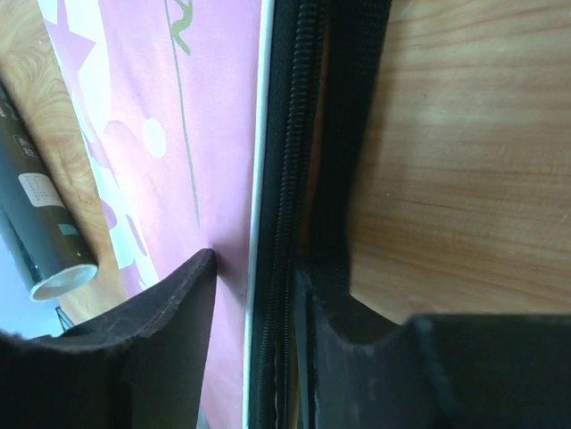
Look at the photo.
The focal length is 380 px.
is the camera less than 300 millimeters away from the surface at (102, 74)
yes
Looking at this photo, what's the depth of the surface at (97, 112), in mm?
194 millimeters
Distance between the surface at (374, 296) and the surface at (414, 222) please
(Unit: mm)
35 millimeters
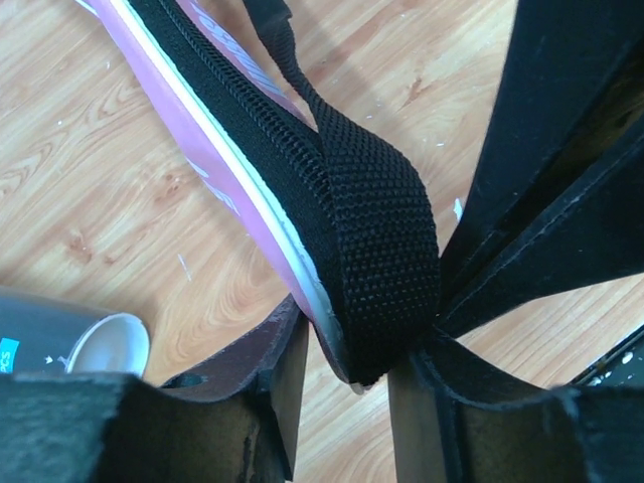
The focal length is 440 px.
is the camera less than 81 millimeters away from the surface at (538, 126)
yes
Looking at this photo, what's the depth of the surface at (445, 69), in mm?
295 millimeters
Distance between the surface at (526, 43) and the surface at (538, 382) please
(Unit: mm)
231 millimeters
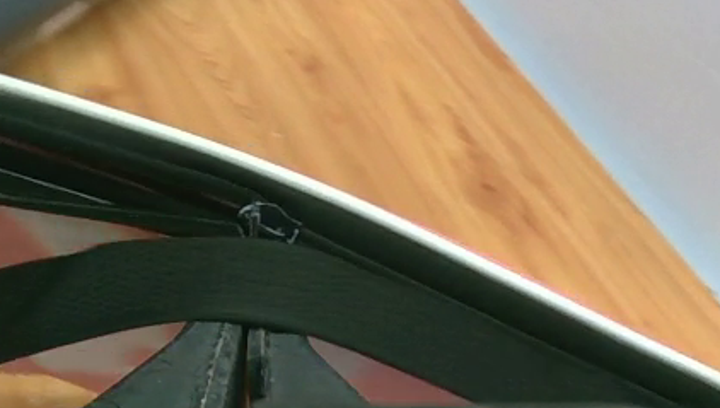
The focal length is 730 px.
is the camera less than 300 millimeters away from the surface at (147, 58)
no
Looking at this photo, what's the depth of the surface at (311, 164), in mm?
477 millimeters
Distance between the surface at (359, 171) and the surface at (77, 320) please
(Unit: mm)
381 millimeters
